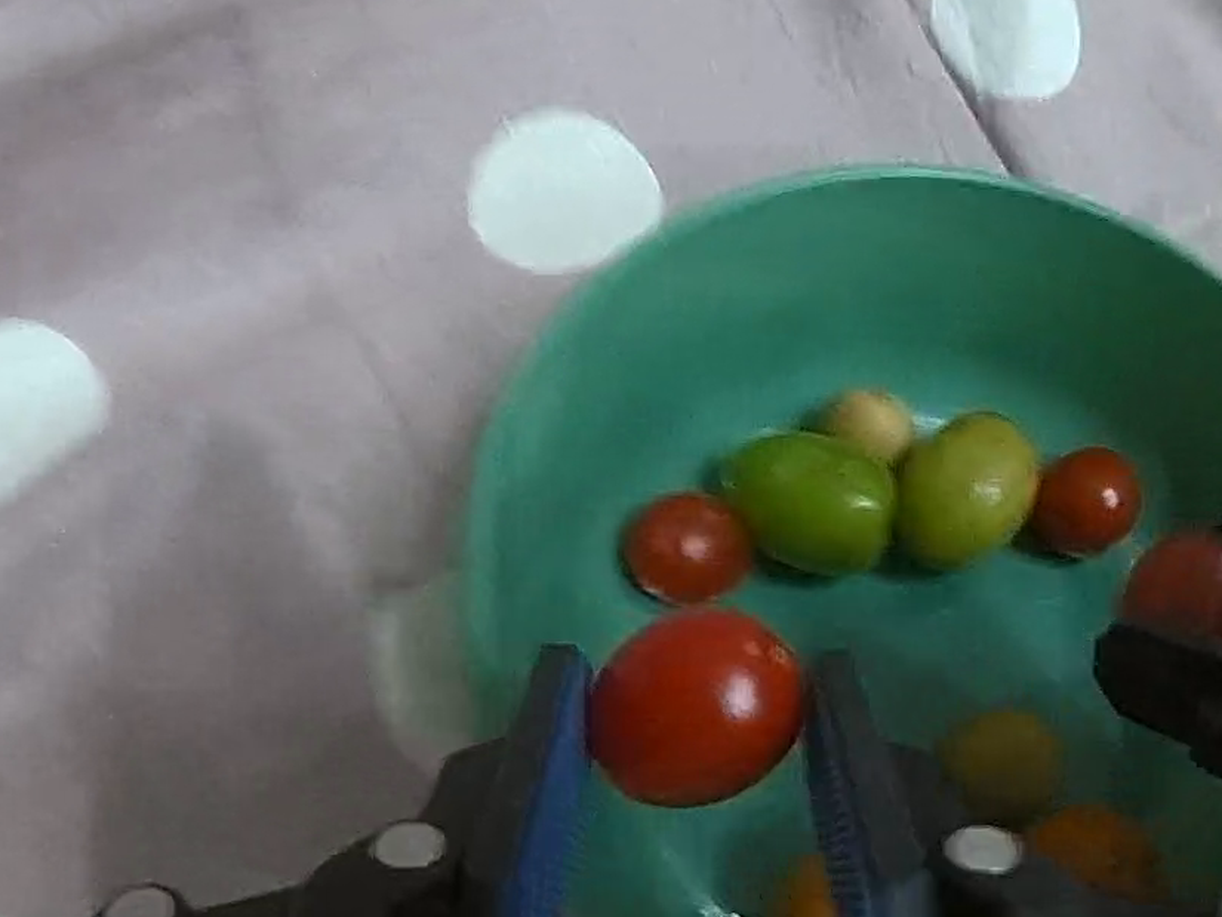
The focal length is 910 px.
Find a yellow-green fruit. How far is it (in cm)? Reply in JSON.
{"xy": [972, 479], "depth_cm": 22.1}
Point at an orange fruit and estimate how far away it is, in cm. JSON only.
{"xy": [1087, 840], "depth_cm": 16.9}
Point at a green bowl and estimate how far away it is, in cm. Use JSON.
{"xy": [956, 292], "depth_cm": 23.5}
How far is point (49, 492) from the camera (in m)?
0.203
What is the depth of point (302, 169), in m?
0.273
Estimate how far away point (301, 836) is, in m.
0.179
